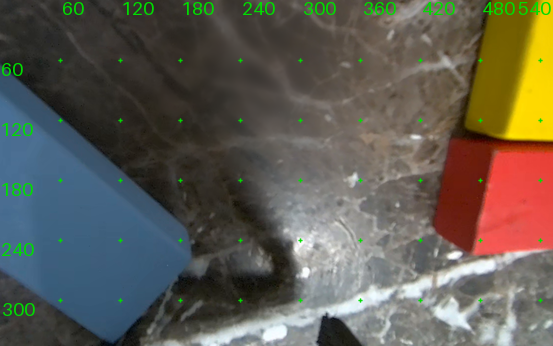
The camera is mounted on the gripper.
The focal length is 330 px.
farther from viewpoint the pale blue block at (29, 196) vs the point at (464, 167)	the point at (464, 167)
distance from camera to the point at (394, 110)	102mm
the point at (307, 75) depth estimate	90mm
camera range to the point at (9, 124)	58mm
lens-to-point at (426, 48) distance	100mm
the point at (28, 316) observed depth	84mm
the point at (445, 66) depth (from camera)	103mm
